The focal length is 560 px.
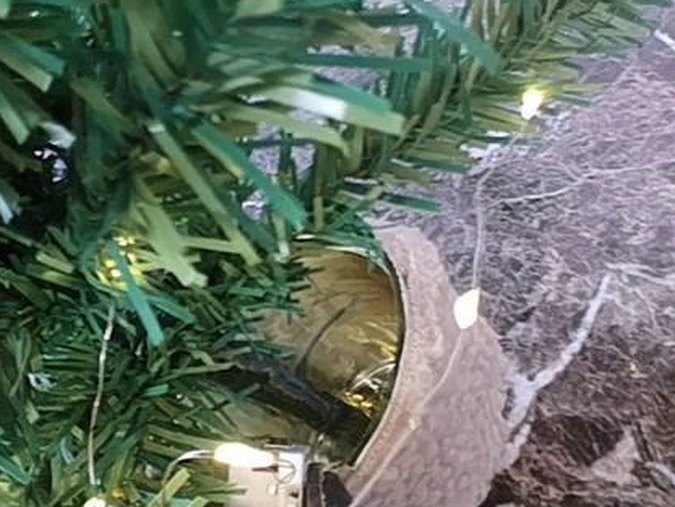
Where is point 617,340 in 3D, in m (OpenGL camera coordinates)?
(0.086, -0.027, -0.155)

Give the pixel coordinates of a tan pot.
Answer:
(450, 415)

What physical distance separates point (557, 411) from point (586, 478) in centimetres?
2.4

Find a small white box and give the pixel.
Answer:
[266,501]

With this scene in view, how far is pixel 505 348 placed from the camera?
18.2 cm

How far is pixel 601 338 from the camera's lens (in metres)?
0.159

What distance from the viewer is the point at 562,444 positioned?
0.149 m

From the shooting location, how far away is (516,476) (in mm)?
152

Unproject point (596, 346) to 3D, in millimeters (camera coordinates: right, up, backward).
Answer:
(80, -29, -159)

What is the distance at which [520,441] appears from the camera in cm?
15.9

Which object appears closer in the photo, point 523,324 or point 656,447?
point 656,447

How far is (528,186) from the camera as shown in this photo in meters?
0.215

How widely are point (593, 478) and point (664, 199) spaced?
0.093 m

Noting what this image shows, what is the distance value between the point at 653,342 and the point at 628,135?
0.085 metres

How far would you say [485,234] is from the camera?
0.218 m

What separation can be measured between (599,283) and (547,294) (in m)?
0.019

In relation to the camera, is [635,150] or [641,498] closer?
[641,498]

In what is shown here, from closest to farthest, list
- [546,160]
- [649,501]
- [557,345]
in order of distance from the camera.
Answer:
[649,501] → [557,345] → [546,160]

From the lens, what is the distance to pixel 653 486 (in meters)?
0.123
